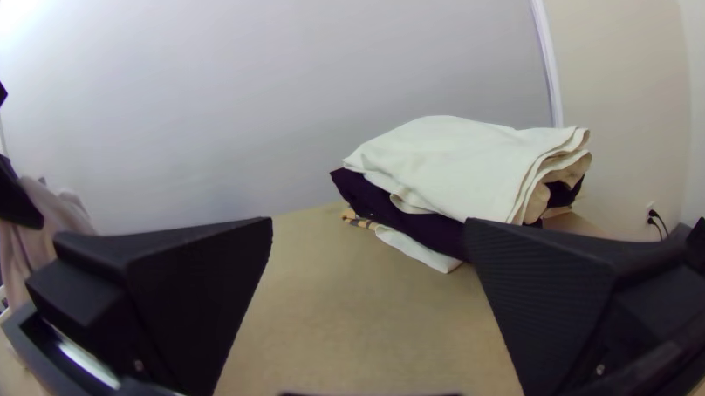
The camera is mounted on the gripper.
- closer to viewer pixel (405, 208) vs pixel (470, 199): Pixel (470, 199)
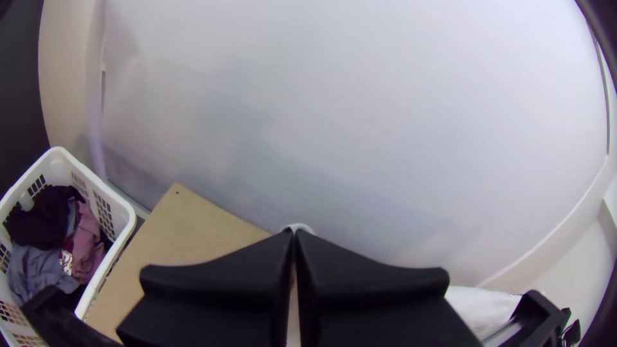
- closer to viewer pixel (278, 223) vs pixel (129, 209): Pixel (129, 209)
